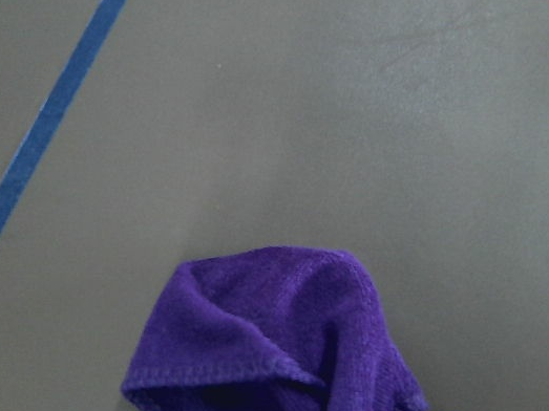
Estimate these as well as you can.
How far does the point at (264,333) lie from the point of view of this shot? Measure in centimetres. Somewhere near 15.8 centimetres.
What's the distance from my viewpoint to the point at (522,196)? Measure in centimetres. Roughly 18.7 centimetres from the viewpoint.
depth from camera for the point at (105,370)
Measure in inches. About 6.9 inches from the camera.
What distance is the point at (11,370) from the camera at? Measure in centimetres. It's 17.6 centimetres away.
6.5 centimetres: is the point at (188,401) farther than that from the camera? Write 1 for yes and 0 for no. 1
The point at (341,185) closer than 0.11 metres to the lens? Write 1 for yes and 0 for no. 0
